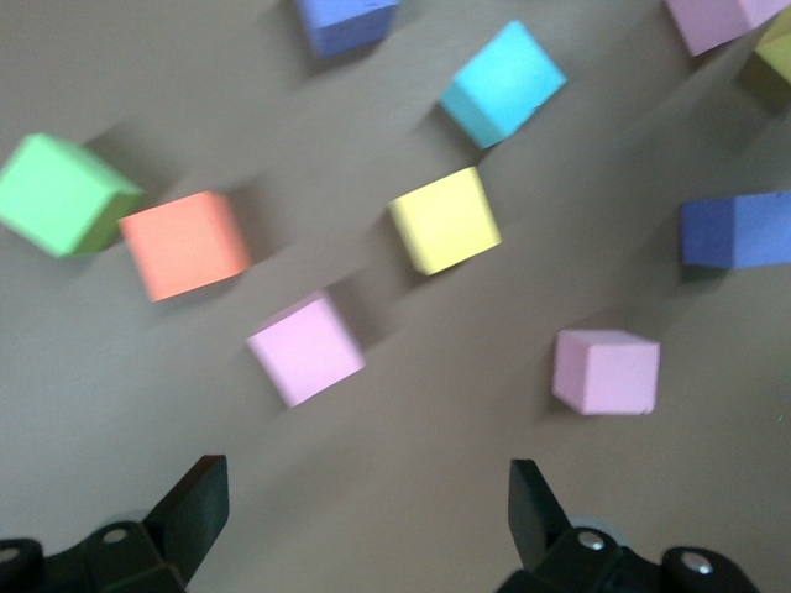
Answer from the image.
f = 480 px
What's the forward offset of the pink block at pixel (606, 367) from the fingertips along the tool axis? About 227mm.
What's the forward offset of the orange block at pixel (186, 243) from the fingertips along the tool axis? About 182mm.
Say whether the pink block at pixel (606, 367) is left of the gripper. No.
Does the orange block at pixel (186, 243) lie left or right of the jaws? Left.
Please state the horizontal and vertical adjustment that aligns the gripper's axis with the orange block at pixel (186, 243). 141mm to the left, 88mm up.
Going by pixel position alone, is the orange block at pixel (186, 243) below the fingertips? No.
